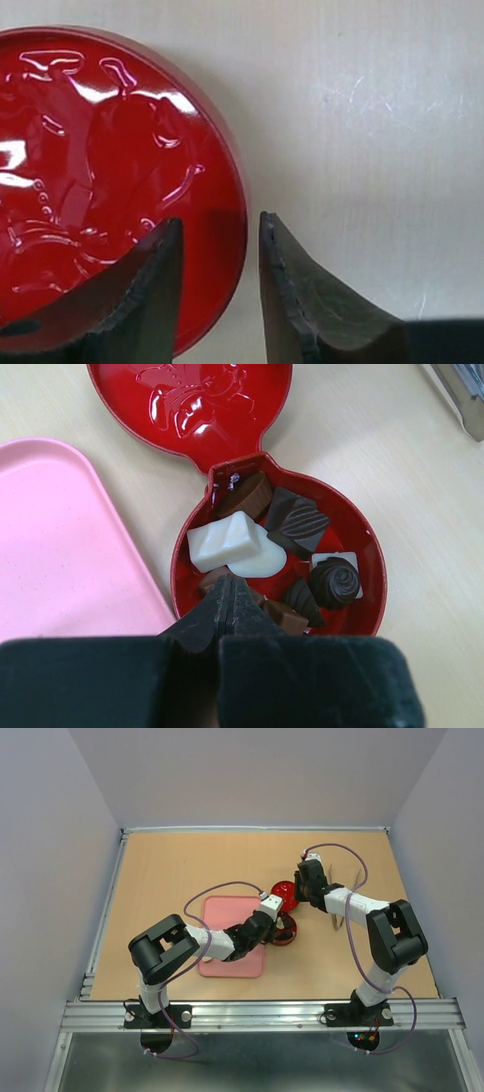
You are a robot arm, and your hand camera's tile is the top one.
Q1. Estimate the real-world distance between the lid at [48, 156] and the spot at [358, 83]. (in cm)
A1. 10.6cm

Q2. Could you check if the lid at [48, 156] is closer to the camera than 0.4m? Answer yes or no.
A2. Yes

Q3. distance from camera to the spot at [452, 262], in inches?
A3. 7.5in

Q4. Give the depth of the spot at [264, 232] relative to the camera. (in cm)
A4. 13.1cm

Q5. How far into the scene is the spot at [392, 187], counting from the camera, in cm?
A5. 18.8cm

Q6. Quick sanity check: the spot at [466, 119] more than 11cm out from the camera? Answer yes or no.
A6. Yes

